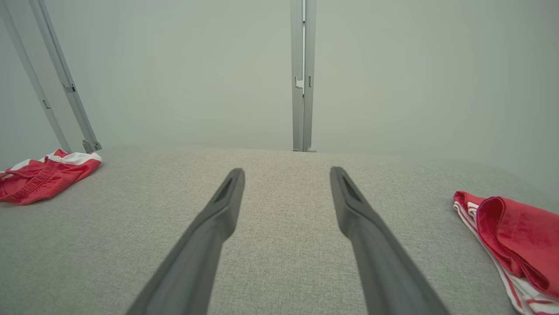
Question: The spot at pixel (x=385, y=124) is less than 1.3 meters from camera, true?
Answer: Yes.

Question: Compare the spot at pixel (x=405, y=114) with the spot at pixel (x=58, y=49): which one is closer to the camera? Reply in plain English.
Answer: Of the two, the spot at pixel (x=405, y=114) and the spot at pixel (x=58, y=49), the one nearest the camera is the spot at pixel (x=405, y=114).

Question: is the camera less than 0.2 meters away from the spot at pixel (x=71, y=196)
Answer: No.

